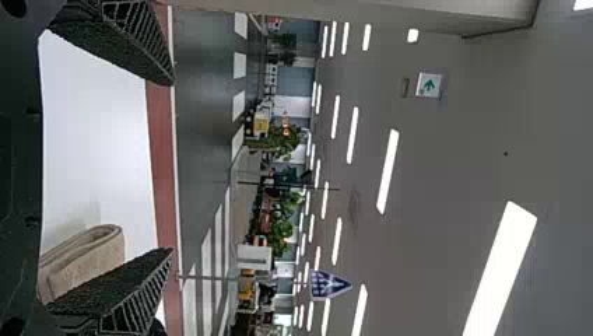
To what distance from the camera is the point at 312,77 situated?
12.71 meters

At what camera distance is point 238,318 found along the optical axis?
8.91 meters

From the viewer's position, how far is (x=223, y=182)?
6099 mm

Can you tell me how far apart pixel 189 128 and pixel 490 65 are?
313.4 centimetres

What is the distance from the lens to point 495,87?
2.34 metres

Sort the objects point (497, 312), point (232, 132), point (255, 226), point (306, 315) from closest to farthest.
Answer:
point (497, 312) < point (232, 132) < point (306, 315) < point (255, 226)

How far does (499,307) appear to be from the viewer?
2145mm

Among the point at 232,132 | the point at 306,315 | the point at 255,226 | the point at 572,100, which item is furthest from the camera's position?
the point at 255,226

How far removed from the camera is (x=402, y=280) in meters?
3.85

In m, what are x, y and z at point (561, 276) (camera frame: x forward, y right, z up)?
(1.703, 1.502, -0.623)

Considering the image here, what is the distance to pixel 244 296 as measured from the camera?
346.62 inches

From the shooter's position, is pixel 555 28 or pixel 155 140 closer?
pixel 555 28

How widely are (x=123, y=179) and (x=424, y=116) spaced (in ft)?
11.55

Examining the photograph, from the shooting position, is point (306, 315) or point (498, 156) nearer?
point (498, 156)

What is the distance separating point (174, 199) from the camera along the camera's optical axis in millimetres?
3244

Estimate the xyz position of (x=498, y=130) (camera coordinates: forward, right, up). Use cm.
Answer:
(228.8, 153.7, 27.3)

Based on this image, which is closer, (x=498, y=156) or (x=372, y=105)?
(x=498, y=156)

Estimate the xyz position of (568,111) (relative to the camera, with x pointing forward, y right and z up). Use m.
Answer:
(1.730, 1.567, 0.320)

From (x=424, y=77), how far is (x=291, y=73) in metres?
10.27

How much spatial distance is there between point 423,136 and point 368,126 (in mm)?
2206

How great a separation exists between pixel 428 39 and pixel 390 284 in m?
3.22

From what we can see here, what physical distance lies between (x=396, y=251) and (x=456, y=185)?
5.352ft

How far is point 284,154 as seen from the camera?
9828 mm
